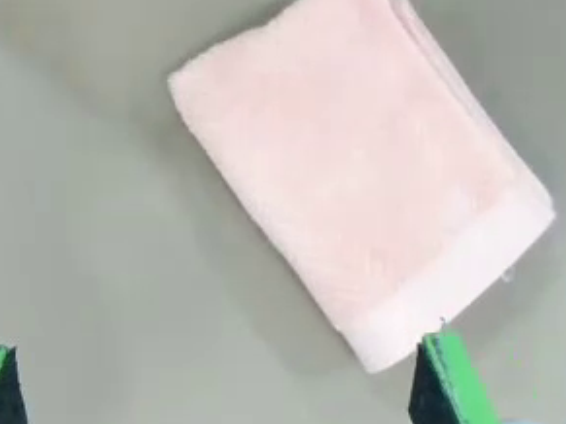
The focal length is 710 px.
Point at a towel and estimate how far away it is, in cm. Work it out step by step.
Location: (364, 154)
Edge pixels: (268, 24), (471, 302)
Apparent size = √((471 - 268)² + (302 - 24)²) = 344 px
Actual size ≈ 24.8 cm
Depth = focal length × actual size / apparent size = 710 × 24.8 / 344 = 51.2 cm
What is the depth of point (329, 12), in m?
0.51
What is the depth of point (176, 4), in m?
0.58
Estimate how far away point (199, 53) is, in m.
0.57
